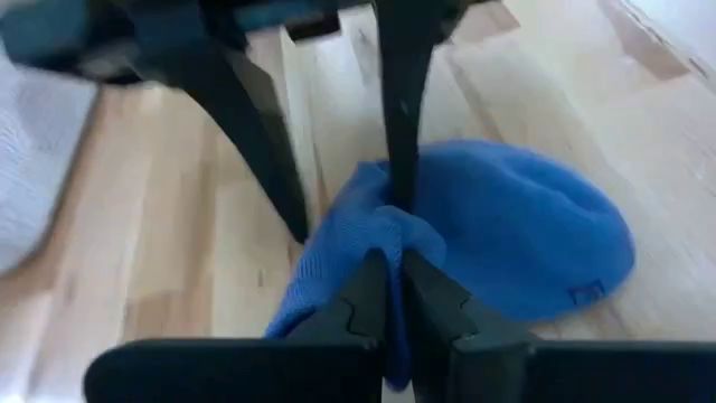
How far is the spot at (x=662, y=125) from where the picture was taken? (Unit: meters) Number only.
0.141
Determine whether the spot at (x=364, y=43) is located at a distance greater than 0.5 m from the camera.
no
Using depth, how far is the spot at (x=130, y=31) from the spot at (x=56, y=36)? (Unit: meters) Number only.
0.018
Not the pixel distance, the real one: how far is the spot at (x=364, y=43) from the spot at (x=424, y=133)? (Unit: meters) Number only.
0.084
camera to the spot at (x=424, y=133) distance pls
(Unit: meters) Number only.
0.169
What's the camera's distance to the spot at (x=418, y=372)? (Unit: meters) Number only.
0.078
